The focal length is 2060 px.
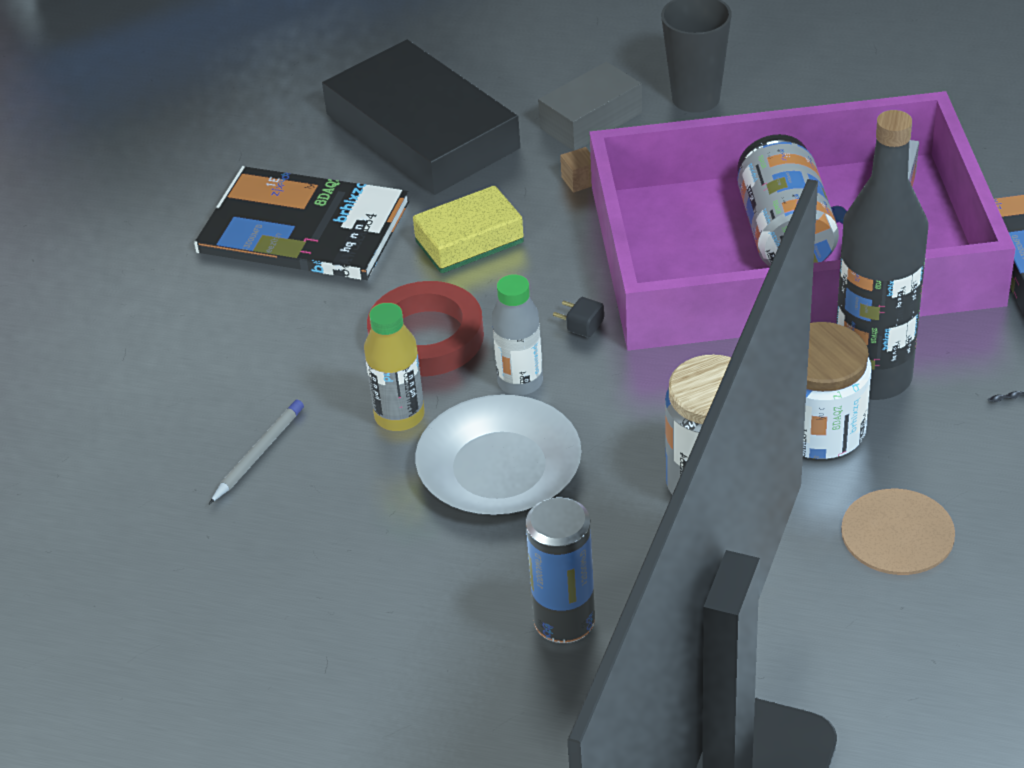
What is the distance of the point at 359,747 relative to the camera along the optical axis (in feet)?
5.60

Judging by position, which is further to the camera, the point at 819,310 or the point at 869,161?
the point at 869,161

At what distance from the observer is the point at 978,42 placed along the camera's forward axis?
2368 mm

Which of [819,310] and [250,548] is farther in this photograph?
[819,310]

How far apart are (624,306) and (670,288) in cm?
5.3

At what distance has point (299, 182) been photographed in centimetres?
223.2

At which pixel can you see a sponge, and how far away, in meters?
[468,229], 2.126 meters

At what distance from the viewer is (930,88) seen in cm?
231.0

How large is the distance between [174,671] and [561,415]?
435mm

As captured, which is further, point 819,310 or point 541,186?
point 541,186

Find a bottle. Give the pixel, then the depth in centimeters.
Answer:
(885, 261), 184.2 centimeters

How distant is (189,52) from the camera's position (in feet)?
8.03

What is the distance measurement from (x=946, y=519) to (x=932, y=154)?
52.8 centimetres

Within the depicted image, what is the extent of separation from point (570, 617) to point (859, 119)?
71.7cm

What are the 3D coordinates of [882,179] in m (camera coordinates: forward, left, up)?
(1.809, -0.325, 0.179)

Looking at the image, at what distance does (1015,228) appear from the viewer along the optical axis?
6.796 feet

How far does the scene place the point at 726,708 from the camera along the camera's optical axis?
59.13 inches

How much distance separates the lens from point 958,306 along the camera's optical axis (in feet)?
6.69

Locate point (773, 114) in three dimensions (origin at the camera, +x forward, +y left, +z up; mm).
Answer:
(2169, -275, 283)
